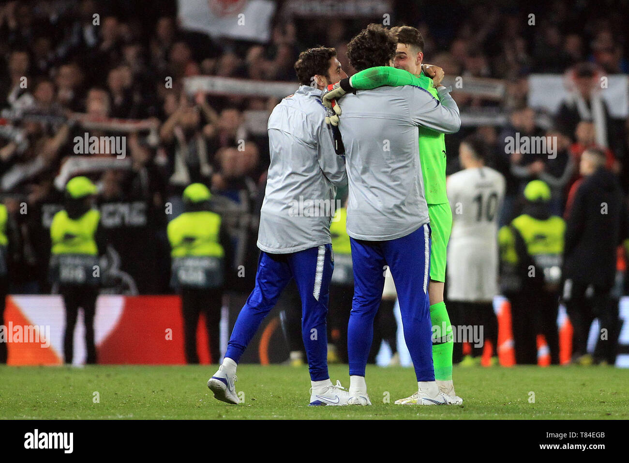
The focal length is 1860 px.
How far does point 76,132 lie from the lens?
22.9 m

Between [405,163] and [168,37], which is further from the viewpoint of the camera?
[168,37]

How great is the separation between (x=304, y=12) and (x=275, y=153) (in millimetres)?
15647

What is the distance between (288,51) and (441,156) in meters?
14.4

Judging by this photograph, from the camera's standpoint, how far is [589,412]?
9617 millimetres

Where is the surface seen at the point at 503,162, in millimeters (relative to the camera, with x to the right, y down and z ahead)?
(2396, -872, 23484)

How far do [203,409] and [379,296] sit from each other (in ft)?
3.63

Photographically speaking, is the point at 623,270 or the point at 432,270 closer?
the point at 432,270

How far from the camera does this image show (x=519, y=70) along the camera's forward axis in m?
24.8

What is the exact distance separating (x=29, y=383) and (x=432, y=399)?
4.71 meters

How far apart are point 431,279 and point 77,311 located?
838 cm

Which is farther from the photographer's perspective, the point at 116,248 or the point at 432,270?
the point at 116,248

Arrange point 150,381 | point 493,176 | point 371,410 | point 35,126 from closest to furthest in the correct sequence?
point 371,410
point 150,381
point 493,176
point 35,126

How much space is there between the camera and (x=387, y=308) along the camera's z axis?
17719 millimetres

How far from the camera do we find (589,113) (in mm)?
24172

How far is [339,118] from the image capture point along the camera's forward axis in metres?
9.73

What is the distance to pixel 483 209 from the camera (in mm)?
17641

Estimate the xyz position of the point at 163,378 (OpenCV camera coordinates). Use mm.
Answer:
(-1184, 1150, 14547)

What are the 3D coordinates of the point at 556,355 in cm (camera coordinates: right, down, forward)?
(234, 120, 1795)

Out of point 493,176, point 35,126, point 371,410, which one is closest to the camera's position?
point 371,410

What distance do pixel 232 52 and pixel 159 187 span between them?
3843 mm

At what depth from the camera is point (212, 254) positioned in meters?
18.5
